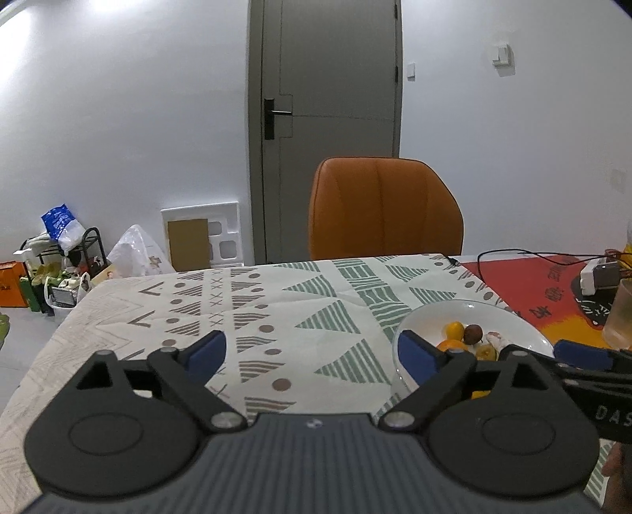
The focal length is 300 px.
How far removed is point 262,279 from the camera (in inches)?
18.26

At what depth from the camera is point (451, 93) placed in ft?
3.54

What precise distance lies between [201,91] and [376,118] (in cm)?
101.1

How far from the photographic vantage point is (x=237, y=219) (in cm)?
163.9

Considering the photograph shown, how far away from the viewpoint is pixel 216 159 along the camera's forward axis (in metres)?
1.49

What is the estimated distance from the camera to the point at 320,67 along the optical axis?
53.91 inches

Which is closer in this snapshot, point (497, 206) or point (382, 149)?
point (497, 206)

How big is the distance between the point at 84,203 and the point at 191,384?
1.96 meters

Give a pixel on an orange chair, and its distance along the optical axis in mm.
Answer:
(385,208), 802 mm

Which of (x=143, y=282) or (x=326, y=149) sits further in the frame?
(x=326, y=149)

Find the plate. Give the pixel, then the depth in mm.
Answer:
[525, 336], 285 mm

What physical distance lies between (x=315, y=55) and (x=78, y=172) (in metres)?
1.56

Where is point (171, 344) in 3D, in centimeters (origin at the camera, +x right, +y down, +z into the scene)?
(-17.3, 9.8, 31.9)

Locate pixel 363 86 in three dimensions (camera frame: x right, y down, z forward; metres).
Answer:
(0.287, -1.024, 1.460)

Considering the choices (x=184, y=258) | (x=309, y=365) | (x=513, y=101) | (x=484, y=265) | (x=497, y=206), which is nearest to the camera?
(x=309, y=365)

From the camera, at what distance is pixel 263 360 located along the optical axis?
300 mm

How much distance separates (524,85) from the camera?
2.199ft

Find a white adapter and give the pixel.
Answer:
[597, 277]

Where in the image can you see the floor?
(23,336)

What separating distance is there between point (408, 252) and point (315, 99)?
3.642ft

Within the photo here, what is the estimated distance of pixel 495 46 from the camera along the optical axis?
70.2 cm

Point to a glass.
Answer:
[620,316]

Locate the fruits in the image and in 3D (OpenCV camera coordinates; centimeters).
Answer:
[454,330], at (16.9, 8.0, 31.6)
